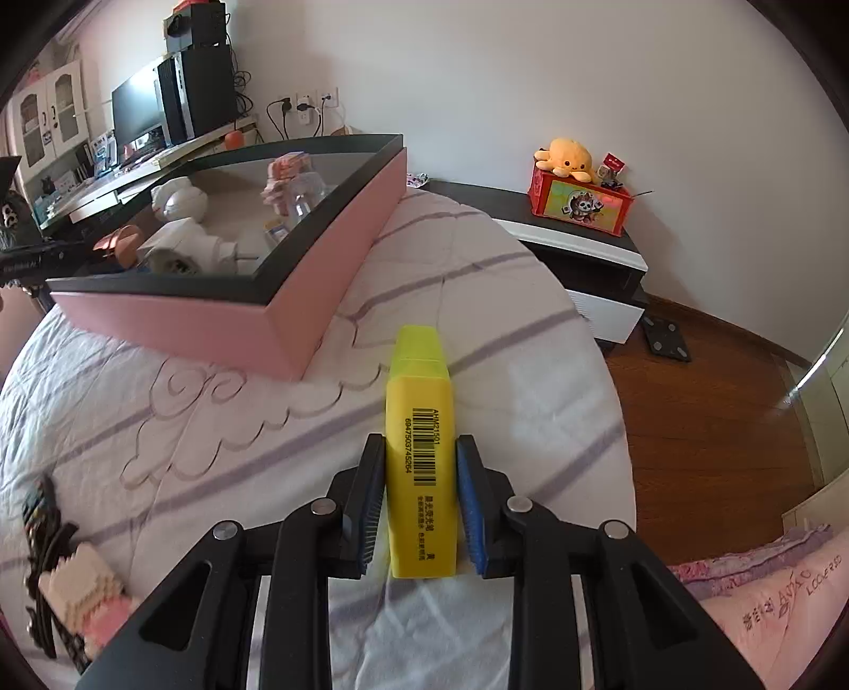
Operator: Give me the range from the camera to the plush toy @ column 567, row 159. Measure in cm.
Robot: 78.1 centimeters
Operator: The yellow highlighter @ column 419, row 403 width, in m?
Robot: 0.022 meters
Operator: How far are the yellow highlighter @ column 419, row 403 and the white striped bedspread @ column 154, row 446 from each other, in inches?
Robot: 5.3 inches
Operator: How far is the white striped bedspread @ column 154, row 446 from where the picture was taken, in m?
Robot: 0.119 meters
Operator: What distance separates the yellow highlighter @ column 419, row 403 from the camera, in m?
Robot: 0.110 meters
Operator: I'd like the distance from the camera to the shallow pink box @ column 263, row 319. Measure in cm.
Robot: 11.6 centimeters
